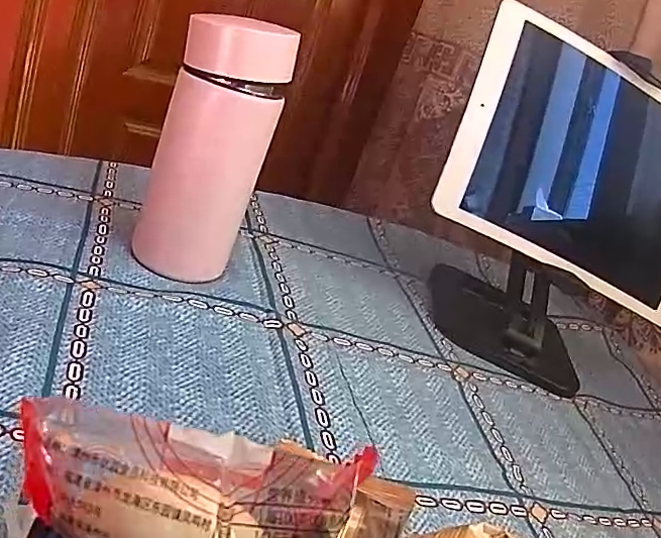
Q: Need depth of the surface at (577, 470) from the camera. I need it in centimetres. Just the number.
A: 37.5
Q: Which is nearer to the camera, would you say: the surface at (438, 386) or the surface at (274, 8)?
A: surface at (438, 386)
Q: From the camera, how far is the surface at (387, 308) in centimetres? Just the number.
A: 46.2
